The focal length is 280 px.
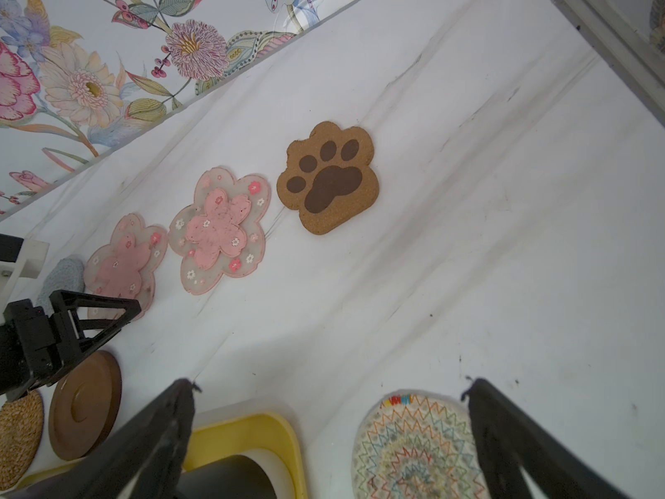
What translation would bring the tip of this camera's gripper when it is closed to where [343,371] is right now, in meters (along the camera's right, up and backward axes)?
(0.013, -0.053, -0.153)

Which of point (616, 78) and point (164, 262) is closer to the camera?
point (616, 78)

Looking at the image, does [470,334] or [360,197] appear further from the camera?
[360,197]

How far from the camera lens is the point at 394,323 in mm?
245

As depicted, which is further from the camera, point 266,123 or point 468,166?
point 266,123

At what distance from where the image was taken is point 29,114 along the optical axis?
1.444 ft

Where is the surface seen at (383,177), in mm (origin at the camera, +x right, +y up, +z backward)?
(51, 69, -283)

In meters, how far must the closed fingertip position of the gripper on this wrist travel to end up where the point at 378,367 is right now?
0.157

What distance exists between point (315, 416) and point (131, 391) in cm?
22.9

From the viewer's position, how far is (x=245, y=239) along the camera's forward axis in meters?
0.323

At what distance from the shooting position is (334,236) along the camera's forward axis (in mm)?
285

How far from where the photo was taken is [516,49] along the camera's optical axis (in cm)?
26.9

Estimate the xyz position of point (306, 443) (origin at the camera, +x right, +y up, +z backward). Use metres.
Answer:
(-0.023, -0.154, -0.246)

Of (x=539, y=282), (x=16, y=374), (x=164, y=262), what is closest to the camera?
(x=539, y=282)

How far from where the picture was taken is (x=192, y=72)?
442 millimetres

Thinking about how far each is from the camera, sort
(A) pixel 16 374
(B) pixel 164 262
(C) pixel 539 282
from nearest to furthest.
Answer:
(C) pixel 539 282 → (A) pixel 16 374 → (B) pixel 164 262

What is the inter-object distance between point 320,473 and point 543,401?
0.175 m

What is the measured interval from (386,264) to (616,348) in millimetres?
162

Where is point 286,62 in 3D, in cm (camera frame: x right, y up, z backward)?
(-6.5, 24.7, -38.1)

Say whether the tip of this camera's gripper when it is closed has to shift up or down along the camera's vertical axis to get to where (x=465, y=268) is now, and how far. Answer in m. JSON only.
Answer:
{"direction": "up", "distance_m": 0.032}

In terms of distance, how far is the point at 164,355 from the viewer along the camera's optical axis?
1.053 ft

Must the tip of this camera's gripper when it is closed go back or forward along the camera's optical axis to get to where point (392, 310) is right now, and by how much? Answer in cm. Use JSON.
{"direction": "forward", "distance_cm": 15.2}

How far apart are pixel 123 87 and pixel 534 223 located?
591mm

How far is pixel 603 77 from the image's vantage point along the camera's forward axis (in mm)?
235

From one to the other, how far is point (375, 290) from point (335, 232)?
69 millimetres

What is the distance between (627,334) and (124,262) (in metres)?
0.524

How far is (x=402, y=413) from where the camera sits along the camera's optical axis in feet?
0.730
